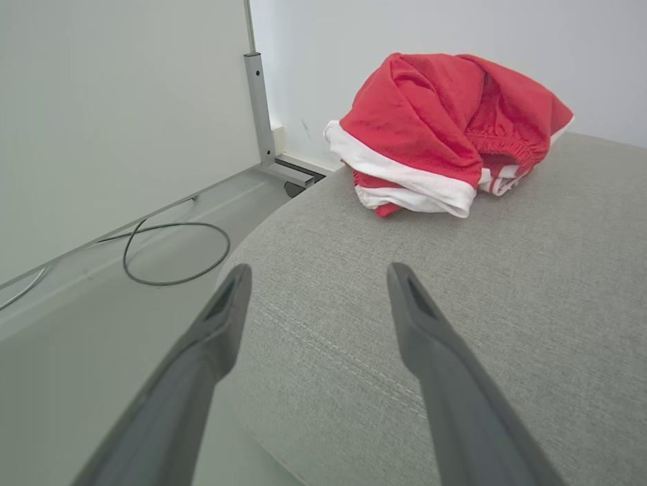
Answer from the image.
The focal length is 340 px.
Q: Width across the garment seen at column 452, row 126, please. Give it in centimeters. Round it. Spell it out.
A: sixteen centimetres
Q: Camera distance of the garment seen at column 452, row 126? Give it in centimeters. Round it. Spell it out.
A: twenty-six centimetres
